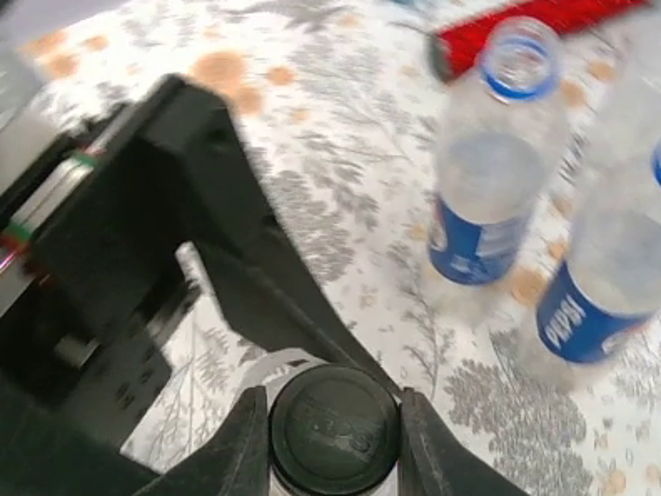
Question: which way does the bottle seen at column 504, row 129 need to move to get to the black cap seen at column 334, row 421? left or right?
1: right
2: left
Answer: 2

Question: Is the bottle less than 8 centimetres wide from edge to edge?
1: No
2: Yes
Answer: 2

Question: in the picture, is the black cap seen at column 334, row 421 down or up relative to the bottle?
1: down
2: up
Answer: 1

